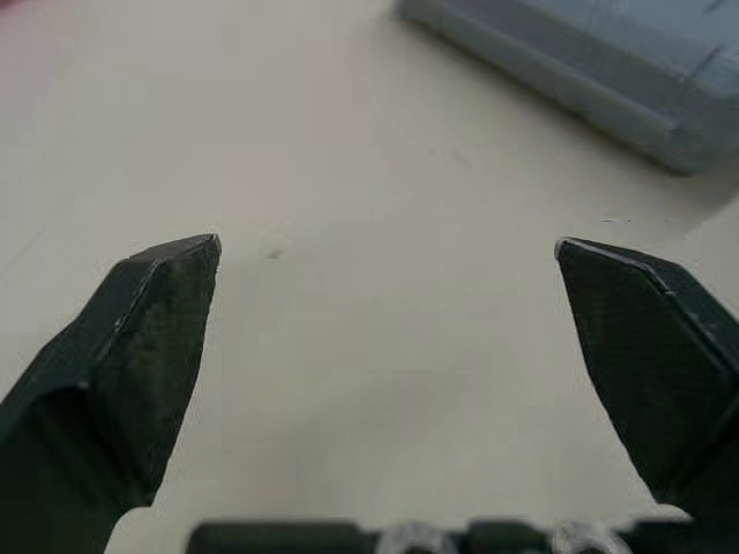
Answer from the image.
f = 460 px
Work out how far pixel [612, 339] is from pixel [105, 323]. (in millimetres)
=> Approximately 79 mm.
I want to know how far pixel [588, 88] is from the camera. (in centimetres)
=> It's 18.2 cm away.
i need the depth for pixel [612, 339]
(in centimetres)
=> 7.8 cm from the camera.
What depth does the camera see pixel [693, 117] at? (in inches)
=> Somewhere near 6.3 in.
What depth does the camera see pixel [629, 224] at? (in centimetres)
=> 16.6 cm.
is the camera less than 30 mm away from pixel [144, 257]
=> nope
